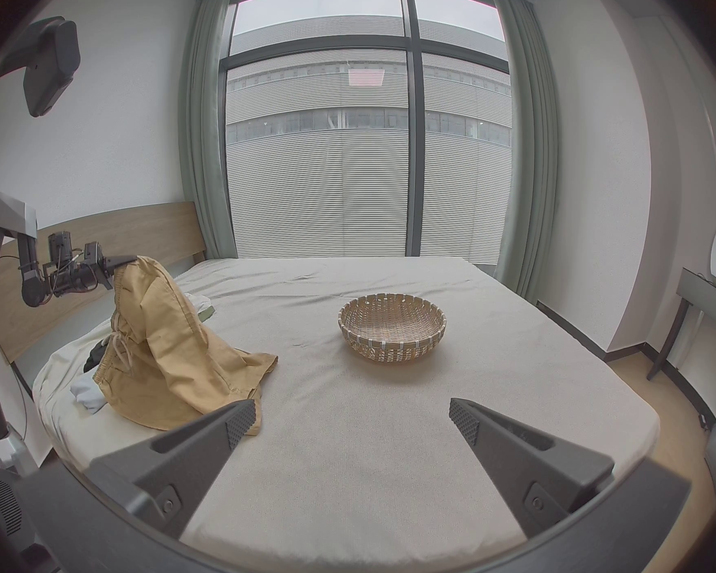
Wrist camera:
depth of point (223,425)
In cm, please. Answer: 6.3 cm
Which is the closer of the two, point (301,391) or point (375,166)? Answer: Point (301,391)
Compute the depth of point (275,243) in camera coordinates. In cm, please. Answer: 155.3 cm
what depth is point (400,480) at
In cm, please. Answer: 23.0 cm
